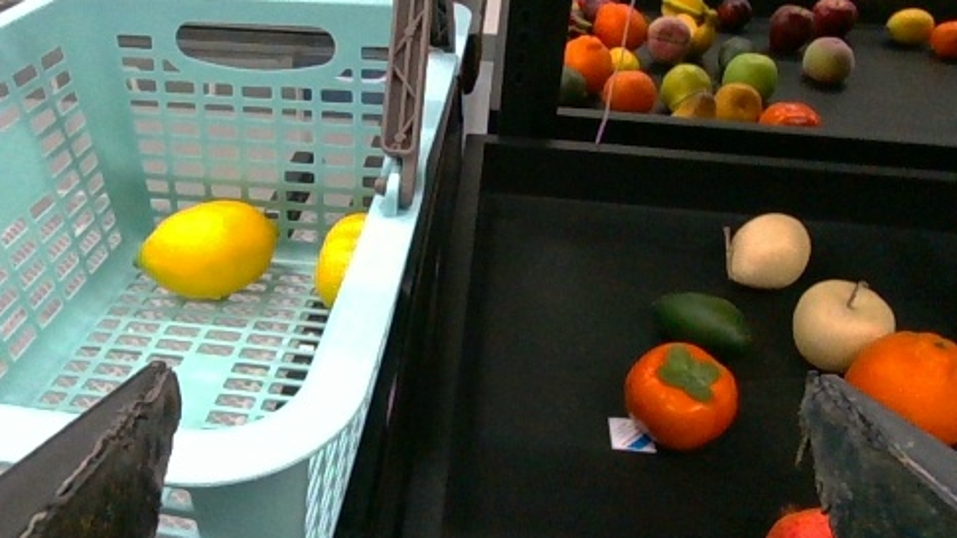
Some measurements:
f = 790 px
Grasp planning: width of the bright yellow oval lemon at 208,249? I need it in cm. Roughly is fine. Something like 7 cm.
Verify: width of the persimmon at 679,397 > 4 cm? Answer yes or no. Yes.
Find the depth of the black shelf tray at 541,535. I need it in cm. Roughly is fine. 57 cm or so.
